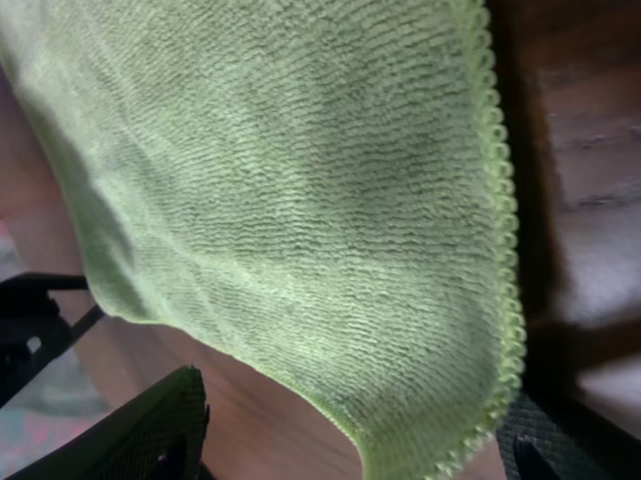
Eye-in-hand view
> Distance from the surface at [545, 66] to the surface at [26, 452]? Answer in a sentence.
I get 1374 mm.
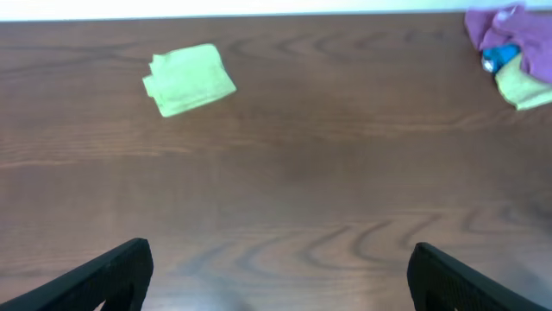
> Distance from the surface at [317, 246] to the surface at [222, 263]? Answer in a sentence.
I get 175 mm.
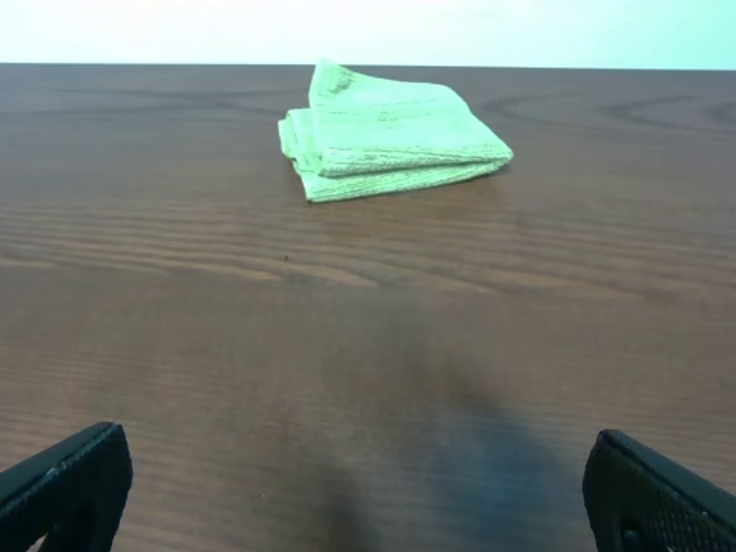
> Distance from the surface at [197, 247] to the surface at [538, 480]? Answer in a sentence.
I get 253 mm.
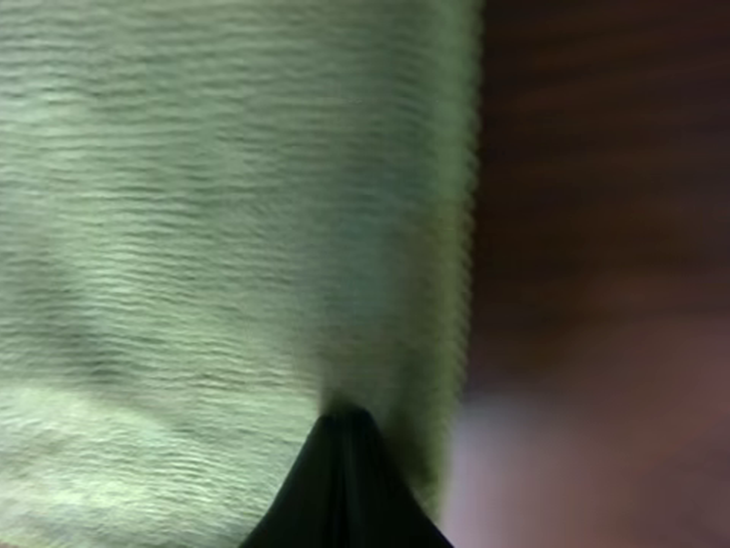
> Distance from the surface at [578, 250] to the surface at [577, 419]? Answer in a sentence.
I get 33 mm.
